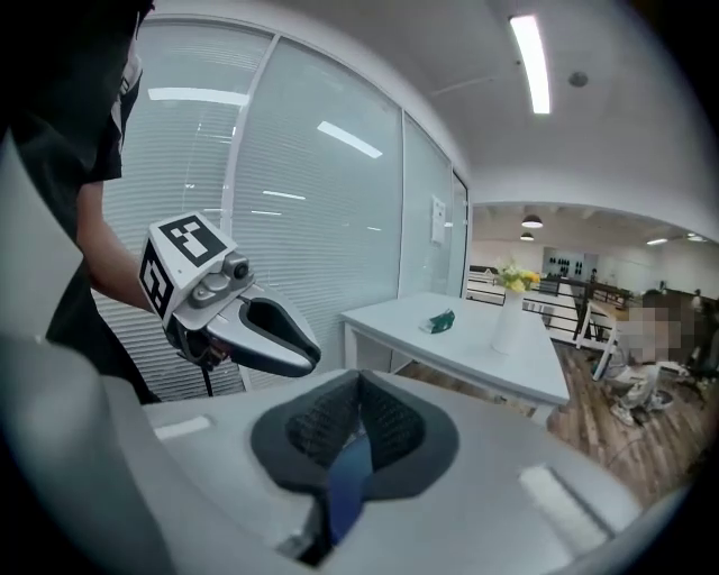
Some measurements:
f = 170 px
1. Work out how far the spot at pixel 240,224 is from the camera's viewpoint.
0.58 m
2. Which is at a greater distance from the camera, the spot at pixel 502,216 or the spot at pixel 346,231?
the spot at pixel 502,216
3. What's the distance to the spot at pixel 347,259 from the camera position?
0.96 m
